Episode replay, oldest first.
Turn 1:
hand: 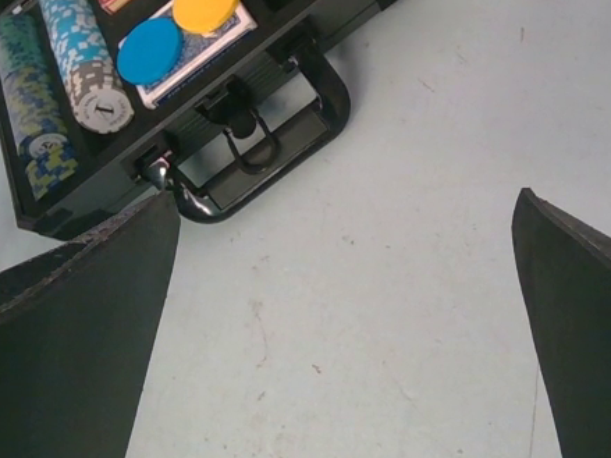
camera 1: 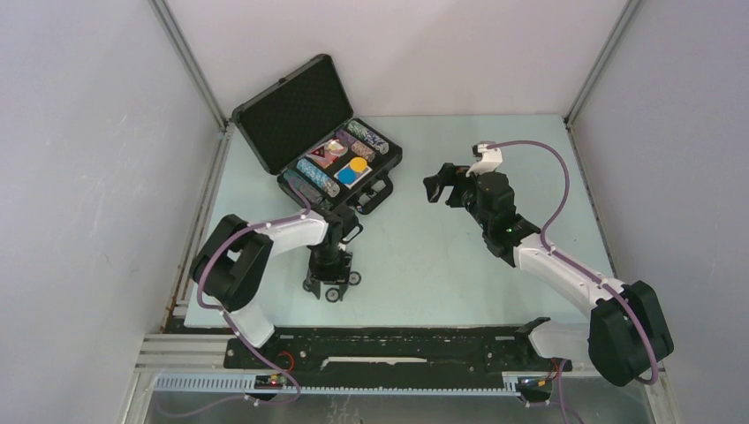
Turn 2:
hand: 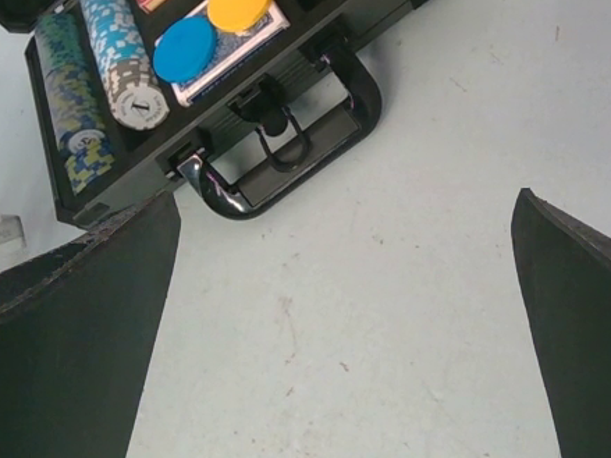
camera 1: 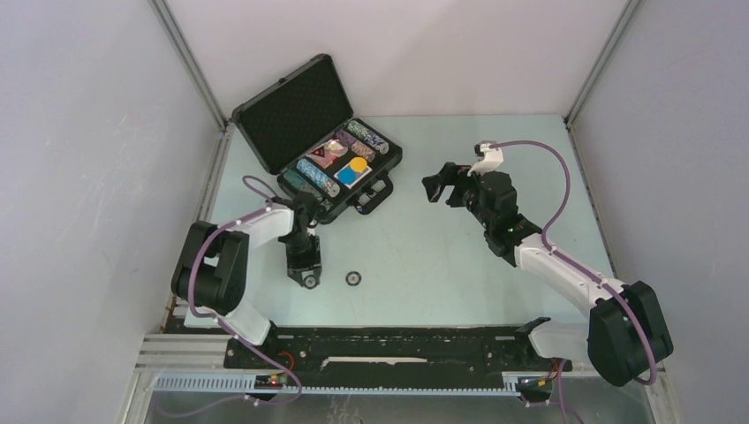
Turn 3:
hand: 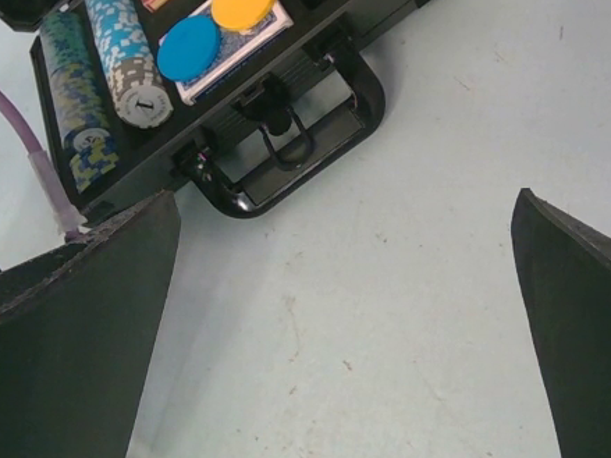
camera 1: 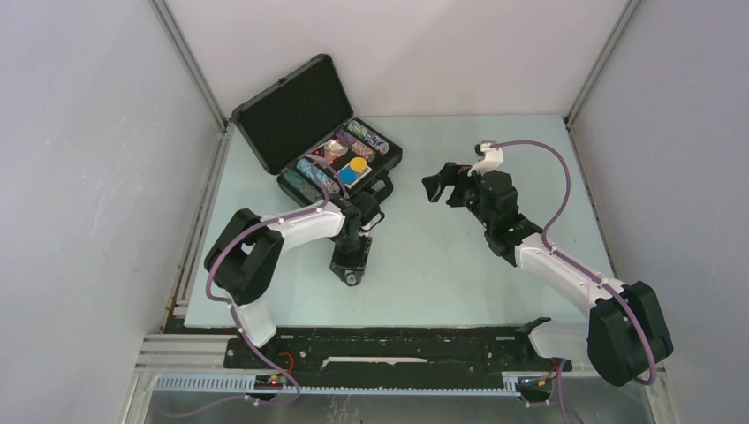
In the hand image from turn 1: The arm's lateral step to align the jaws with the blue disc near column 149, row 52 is 13.2 cm left.
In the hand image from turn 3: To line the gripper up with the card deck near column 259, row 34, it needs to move 5.6 cm left.
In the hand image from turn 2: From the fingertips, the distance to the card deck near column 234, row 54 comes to 26.7 cm.
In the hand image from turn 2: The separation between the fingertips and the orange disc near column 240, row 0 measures 28.7 cm.
